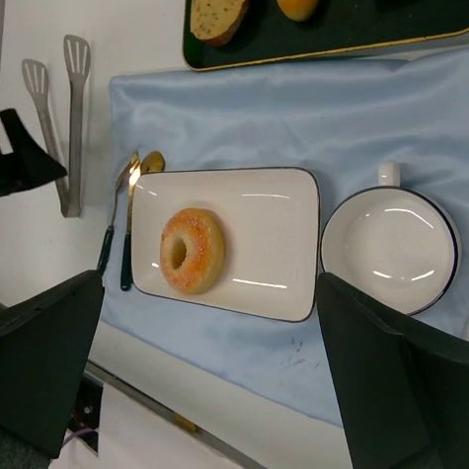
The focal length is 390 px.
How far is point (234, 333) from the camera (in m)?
0.448
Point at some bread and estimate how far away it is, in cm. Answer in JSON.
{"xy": [217, 15], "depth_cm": 42.1}
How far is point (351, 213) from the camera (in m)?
0.335
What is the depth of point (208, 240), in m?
0.425
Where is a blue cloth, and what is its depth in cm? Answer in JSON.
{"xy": [432, 114], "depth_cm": 31.8}
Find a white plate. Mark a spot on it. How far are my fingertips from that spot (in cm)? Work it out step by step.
Where the fingertips would meet: pixel (207, 278), depth ≈ 14.9 cm
White plate: pixel (266, 207), depth ≈ 40.5 cm
Ahead = object depth − fingertip depth = 40.5 − 14.9 = 25.6 cm
Right of the fingertips ≈ 5.1 cm
Down from the fingertips ≈ -4.1 cm
Total distance = √(ahead² + right² + down²) = √(25.6² + 5.1² + (-4.1)²) = 26.4 cm
